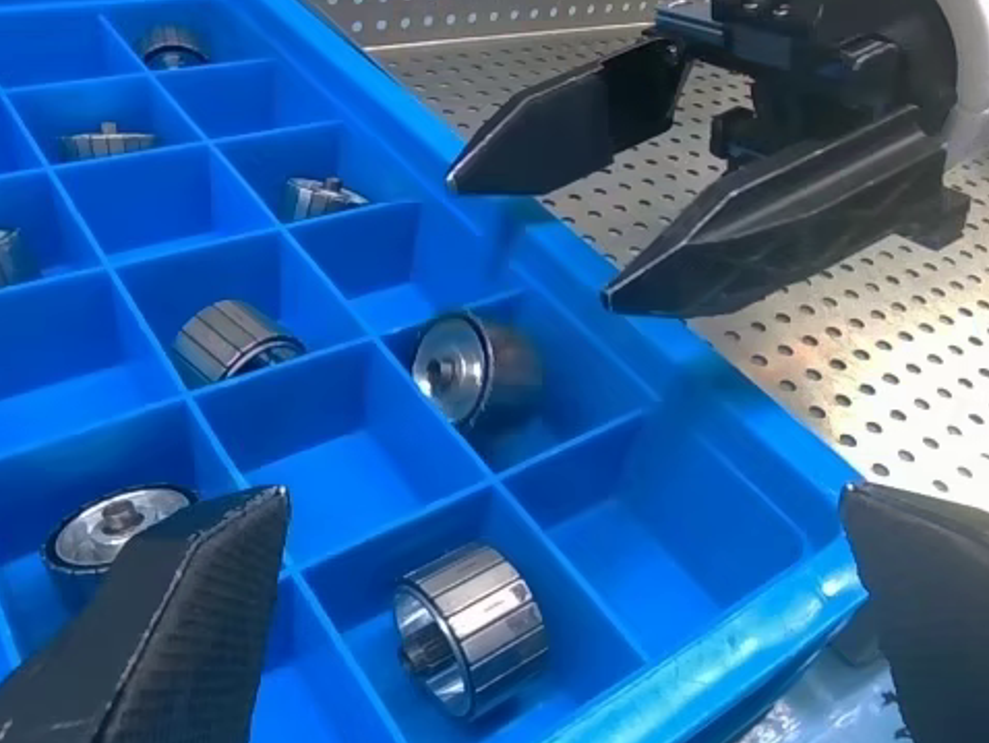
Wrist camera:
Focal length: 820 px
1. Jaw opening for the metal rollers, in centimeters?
3.4 cm.
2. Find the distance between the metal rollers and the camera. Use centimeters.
17.6 cm.
